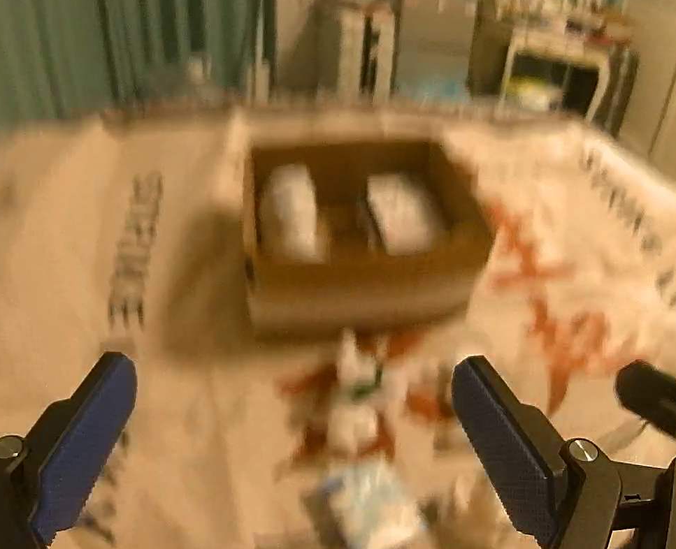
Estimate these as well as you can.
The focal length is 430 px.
Going straight from the surface at (x=576, y=281) to the blanket at (x=29, y=331) covers 606 mm.
The distance from the camera to the blanket at (x=29, y=331) is 328 mm.
Seen from the camera, the surface at (x=656, y=179) lies at a depth of 606 mm.
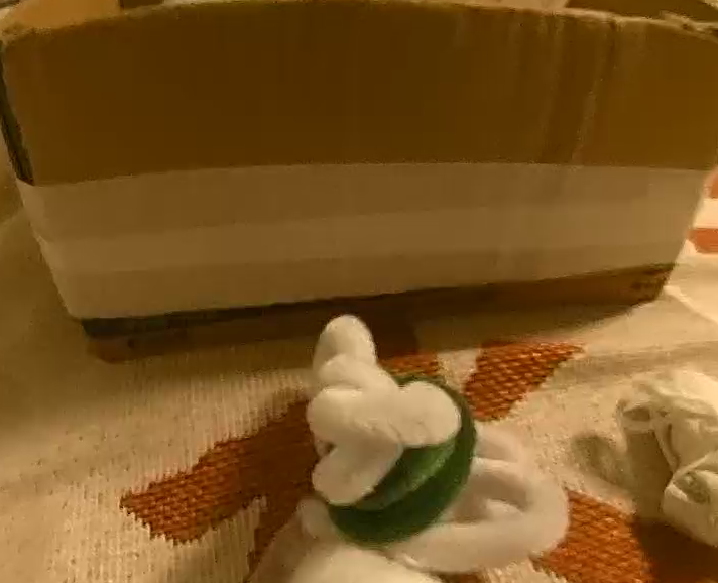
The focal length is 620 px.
Going straight from the surface at (x=624, y=191) to the surface at (x=487, y=173) covers 48 mm.
The distance from the camera to the surface at (x=624, y=191) is 175 mm.
Seen from the camera, the surface at (x=249, y=172) lies at a depth of 148 mm.
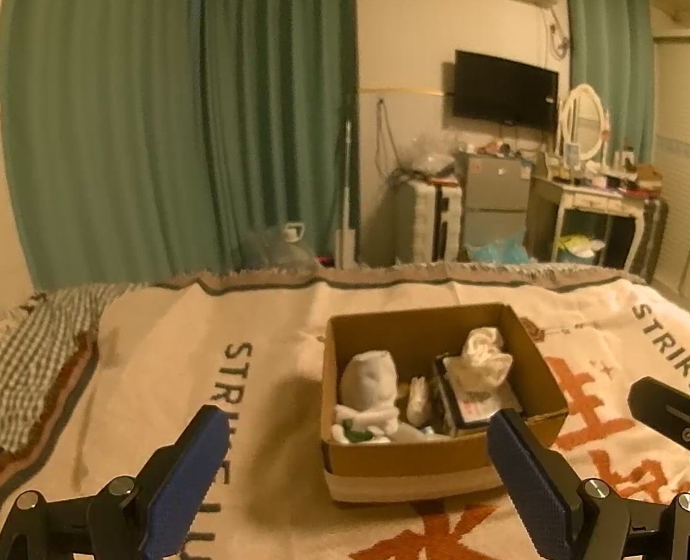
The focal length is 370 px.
Going straight from the crumpled white cloth at (x=480, y=361) to the white rolled sock at (x=369, y=380) covers 119 mm.
The distance from the camera to the white rolled sock at (x=369, y=380) is 372 mm.
Seen from the camera, the crumpled white cloth at (x=480, y=361) lies at a depth of 353 mm.
